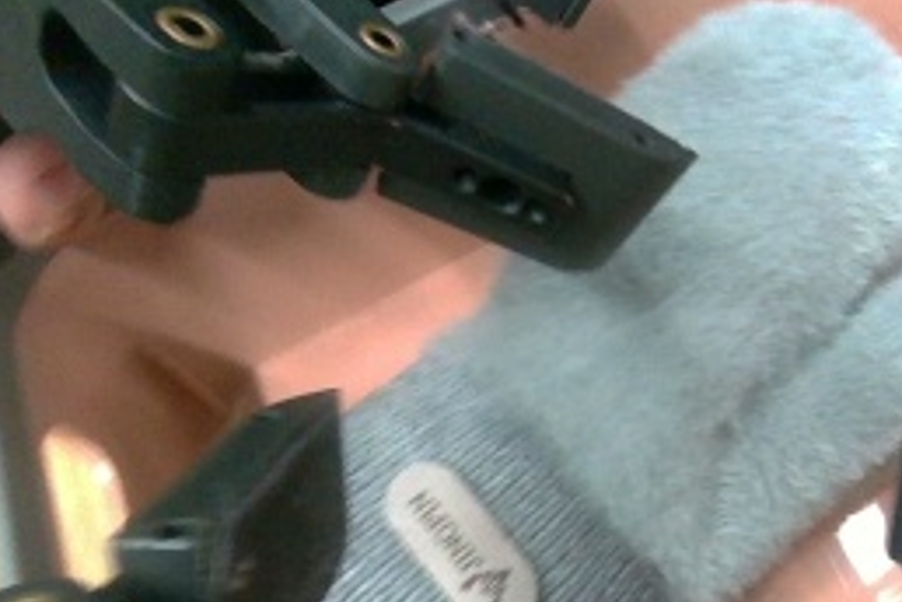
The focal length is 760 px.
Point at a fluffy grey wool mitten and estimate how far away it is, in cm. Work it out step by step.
Pixel: (631, 432)
Edges: (524, 263), (778, 557)
Span in the image = √((778 - 524)² + (557 - 263)²) = 389 px
Real span ≈ 8.6 cm
Distance from the camera = focal length · real span / span in the image = 760 · 8.6 / 389 = 16.8 cm
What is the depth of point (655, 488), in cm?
15.6
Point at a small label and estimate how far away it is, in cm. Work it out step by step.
Pixel: (477, 565)
Edges: (430, 573), (492, 521)
Span in the image = √((492 - 430)² + (573 - 521)²) = 81 px
Real span ≈ 1.6 cm
Distance from the camera = focal length · real span / span in the image = 760 · 1.6 / 81 = 15.0 cm
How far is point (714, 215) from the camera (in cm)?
17.0
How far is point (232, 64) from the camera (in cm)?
8.0
